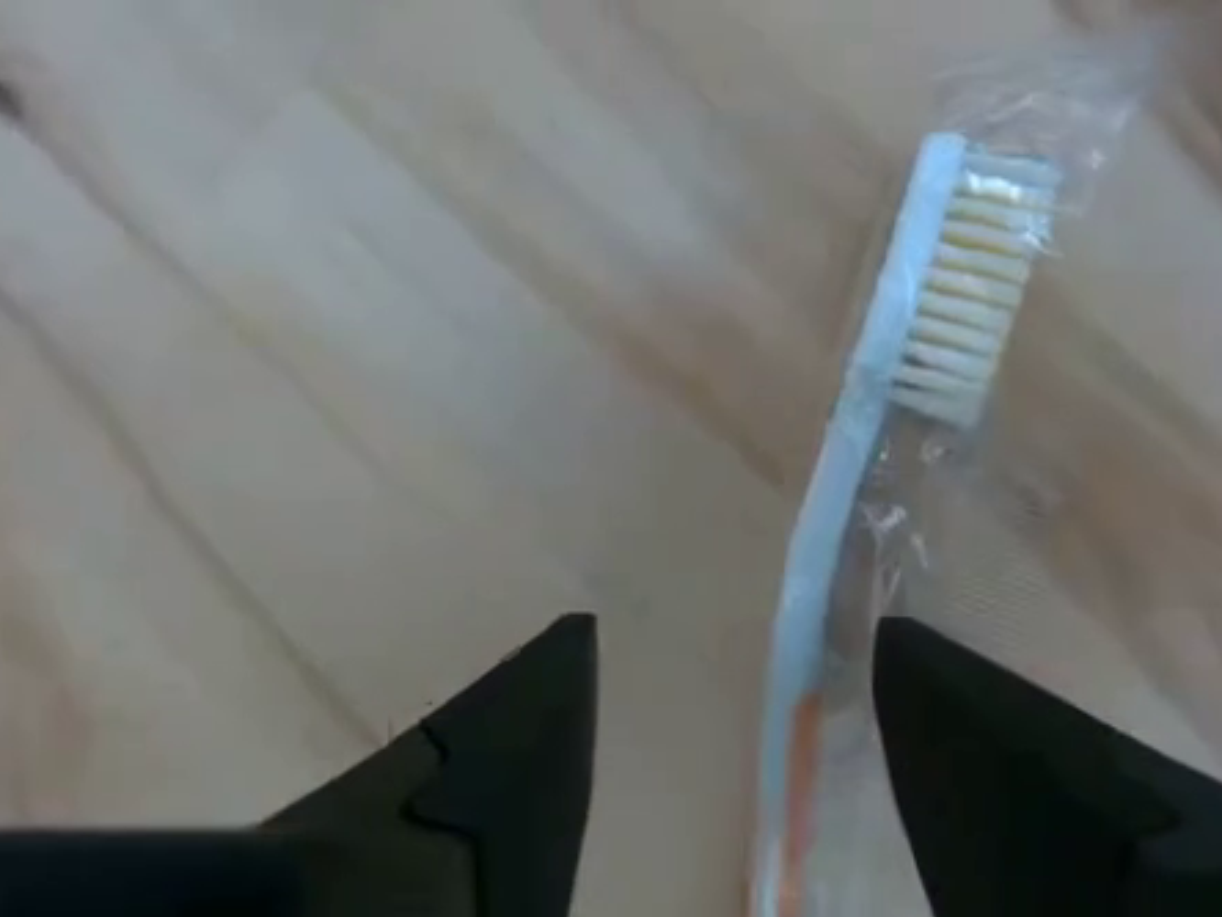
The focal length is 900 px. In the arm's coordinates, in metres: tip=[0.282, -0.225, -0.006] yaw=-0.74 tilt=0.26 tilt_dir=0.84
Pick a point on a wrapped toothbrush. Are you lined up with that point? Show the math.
Wrapped toothbrush: pixel (871, 472)
Where the gripper would land: (735, 639)
Error right in the picture ≈ 0.017 m
Error up in the picture ≈ 0.022 m
Picture right, in the arm's axes = (cos(yaw), sin(yaw)) = (cos(-0.74), sin(-0.74)) = (0.738, -0.674)
Picture up, in the arm's axes = (-sin(yaw), cos(yaw)) = (0.674, 0.738)
Move = error right × picture right + error up × picture up = 0.017 × (0.738, -0.674) + 0.022 × (0.674, 0.738) = (0.027, 0.005) m
Goal = tip + move = (0.282, -0.225) + (0.027, 0.005) = (0.309, -0.220) m
Distance to move = √(0.027² + 0.005²) = 0.027 m
Lined up (within 0.02 m)? 0.027 ≥ 0.02, so no
